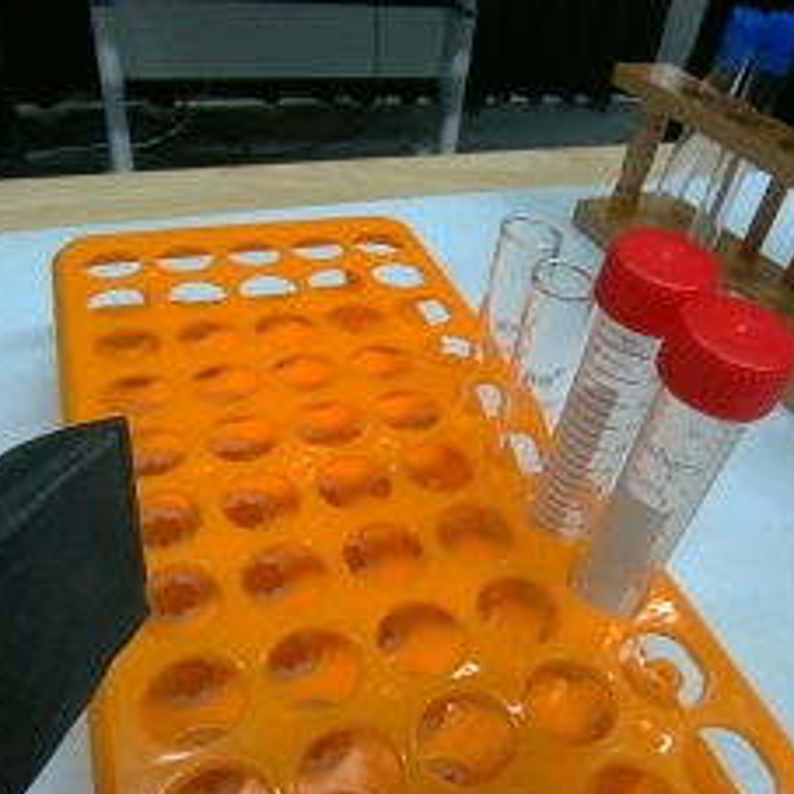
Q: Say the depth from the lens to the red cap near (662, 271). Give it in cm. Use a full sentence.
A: The z-distance from the camera to the red cap near (662, 271) is 13.5 centimeters.
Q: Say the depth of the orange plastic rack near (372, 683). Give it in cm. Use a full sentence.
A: The z-distance from the camera to the orange plastic rack near (372, 683) is 14.6 centimeters.
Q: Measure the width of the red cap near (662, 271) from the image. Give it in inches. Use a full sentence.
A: To fit around the red cap near (662, 271), the fingers should spread 0.7 inches.
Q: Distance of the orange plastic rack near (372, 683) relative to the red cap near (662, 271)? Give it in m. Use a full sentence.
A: A string stretched from the red cap near (662, 271) to the orange plastic rack near (372, 683) would measure 0.094 meters.
